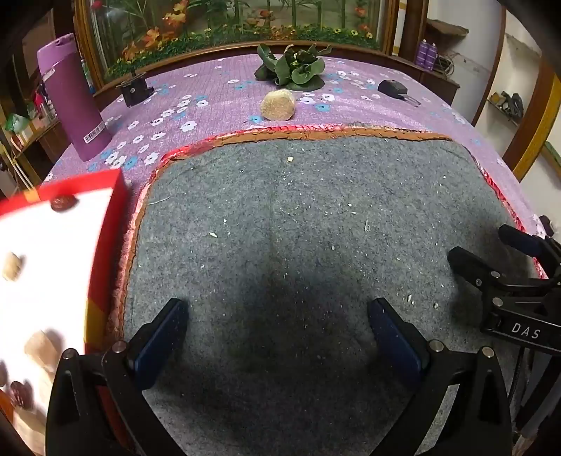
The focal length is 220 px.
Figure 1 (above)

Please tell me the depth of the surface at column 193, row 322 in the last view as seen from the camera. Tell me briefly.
Looks like 106 mm.
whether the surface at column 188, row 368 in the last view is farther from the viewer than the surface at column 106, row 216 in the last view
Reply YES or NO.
NO
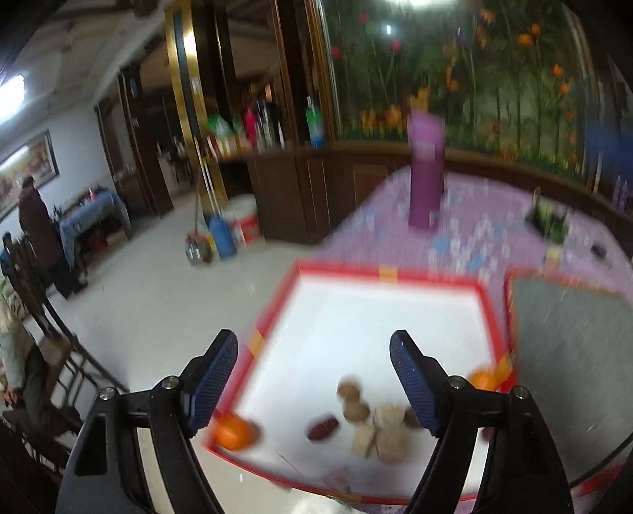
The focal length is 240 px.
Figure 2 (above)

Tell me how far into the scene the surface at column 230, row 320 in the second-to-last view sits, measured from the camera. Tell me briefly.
Around 108 mm.
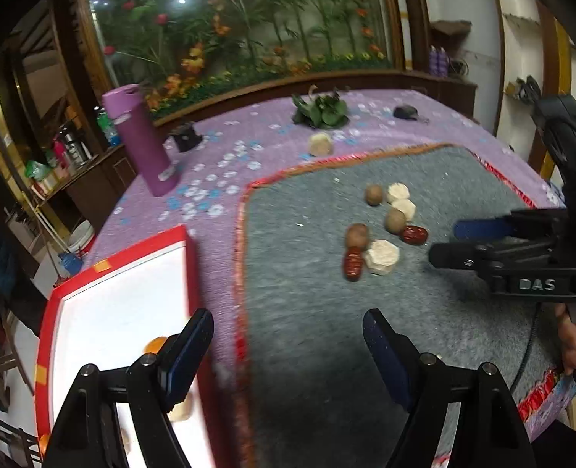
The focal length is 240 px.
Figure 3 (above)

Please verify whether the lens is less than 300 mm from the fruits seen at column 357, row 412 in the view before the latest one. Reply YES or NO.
YES
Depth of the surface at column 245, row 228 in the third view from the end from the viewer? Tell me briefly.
About 139 mm from the camera.
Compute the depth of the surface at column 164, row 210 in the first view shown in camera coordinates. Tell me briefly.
146 mm from the camera.
